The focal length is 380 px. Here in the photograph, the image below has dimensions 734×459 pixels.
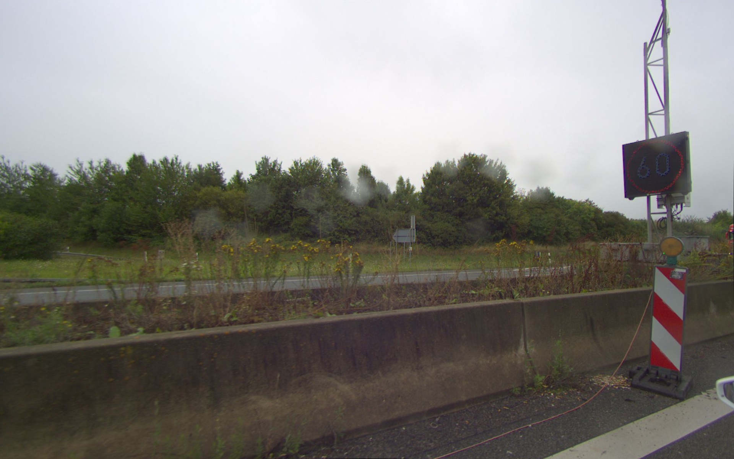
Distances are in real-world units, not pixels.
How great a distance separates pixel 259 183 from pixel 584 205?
43391 mm

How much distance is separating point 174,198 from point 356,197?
2325 cm

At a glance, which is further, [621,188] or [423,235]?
[423,235]

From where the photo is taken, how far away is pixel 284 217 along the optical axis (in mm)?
46767

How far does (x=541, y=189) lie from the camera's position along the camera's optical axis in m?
53.2

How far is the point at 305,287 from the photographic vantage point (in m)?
4.57

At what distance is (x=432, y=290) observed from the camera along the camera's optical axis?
15.1 feet

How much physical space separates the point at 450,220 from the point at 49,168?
59.8 m

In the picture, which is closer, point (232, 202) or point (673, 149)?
point (673, 149)

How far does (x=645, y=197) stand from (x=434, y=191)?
1585 inches

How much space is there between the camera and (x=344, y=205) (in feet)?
153

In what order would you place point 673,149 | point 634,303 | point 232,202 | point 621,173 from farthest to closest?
point 232,202, point 621,173, point 673,149, point 634,303

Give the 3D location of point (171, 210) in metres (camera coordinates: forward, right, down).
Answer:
(45.39, -23.96, -2.54)

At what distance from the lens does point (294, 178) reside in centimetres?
4797

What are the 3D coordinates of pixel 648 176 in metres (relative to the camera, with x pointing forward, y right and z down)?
(7.79, 5.77, -1.10)

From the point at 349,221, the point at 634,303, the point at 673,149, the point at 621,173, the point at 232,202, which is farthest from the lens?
the point at 232,202

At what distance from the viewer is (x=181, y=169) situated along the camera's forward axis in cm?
4852

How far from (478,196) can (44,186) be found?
206ft

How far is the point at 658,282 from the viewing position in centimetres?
395

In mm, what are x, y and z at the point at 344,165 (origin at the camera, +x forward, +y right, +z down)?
(51651, -3534, -8850)

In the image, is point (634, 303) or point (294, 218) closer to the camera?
point (634, 303)

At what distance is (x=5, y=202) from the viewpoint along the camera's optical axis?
5345cm

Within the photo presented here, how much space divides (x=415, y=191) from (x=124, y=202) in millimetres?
39261
